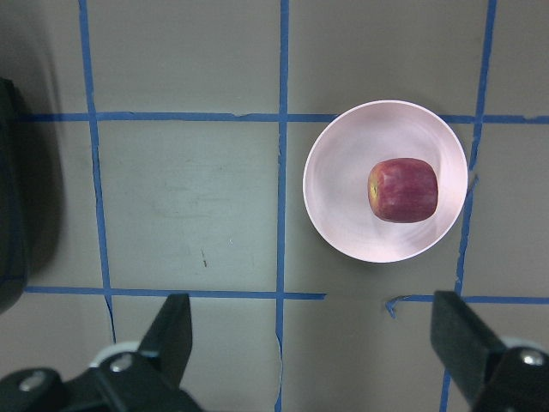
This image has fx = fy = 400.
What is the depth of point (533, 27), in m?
0.46
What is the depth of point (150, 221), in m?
0.53
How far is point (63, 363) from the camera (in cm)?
57.8
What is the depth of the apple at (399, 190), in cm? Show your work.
Physical size ≈ 7.6 cm
Opposite edges: (368, 190), (437, 190)
Size in the image = 437 - 368 = 69 px
Depth = focal length · physical size / size in the image = 400 · 7.6 / 69 = 44.1 cm
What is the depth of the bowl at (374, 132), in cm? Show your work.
Physical size ≈ 19.5 cm
Opposite edges: (303, 181), (467, 181)
Size in the image = 467 - 303 = 164 px
Depth = focal length · physical size / size in the image = 400 · 19.5 / 164 = 47.6 cm
